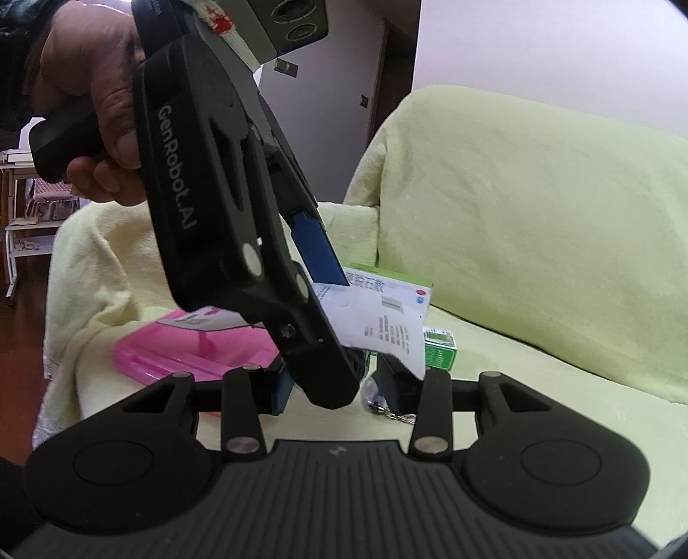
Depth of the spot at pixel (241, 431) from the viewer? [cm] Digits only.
6

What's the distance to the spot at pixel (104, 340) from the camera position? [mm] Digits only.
283

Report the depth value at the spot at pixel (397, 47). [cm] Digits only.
224

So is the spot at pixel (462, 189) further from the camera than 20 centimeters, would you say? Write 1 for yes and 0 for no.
1

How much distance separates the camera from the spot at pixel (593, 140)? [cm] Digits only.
35

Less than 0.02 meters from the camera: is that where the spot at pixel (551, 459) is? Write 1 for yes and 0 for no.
0

